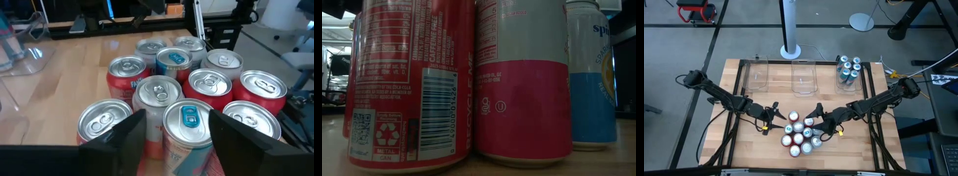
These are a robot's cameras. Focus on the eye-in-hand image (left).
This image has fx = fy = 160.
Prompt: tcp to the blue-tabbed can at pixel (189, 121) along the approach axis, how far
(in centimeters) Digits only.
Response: 2.8

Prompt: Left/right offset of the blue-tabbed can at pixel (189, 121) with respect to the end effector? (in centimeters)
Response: right: 1.7

